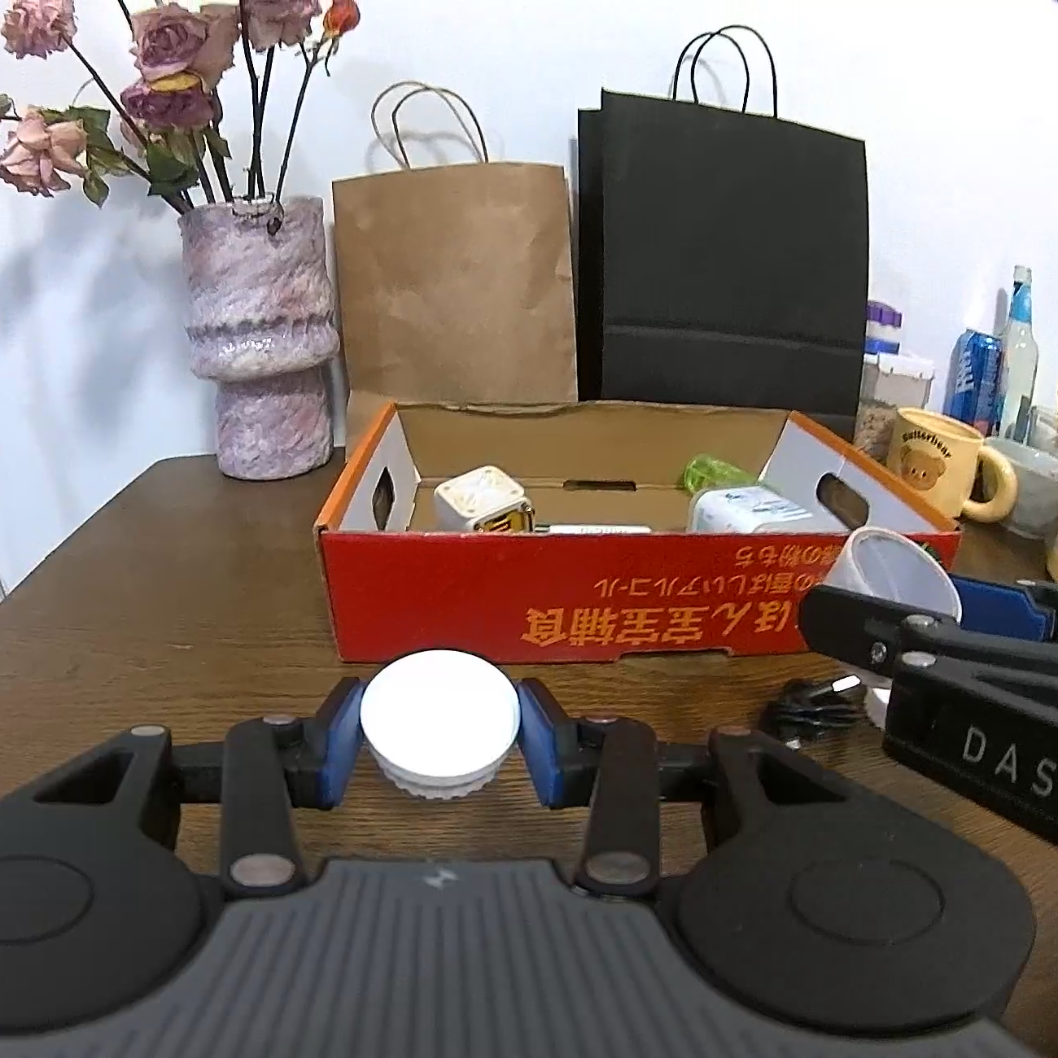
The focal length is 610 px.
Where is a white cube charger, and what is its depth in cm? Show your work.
Pixel: (482, 500)
Endpoints: (434, 498), (530, 500)
Apparent span = sqrt((530 - 434)**2 + (500 - 498)**2) = 96 px
Actual span ~ 5.4 cm
Distance from the camera = focal length * actual span / apparent span = 610 * 5.4 / 96 = 34.3 cm
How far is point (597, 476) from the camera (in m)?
0.475
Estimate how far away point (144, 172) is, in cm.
38.2
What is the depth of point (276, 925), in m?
0.049
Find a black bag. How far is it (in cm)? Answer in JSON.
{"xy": [723, 261], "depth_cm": 42.2}
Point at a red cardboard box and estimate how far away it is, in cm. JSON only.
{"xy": [609, 603], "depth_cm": 26.2}
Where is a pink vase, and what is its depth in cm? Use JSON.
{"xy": [259, 341], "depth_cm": 45.3}
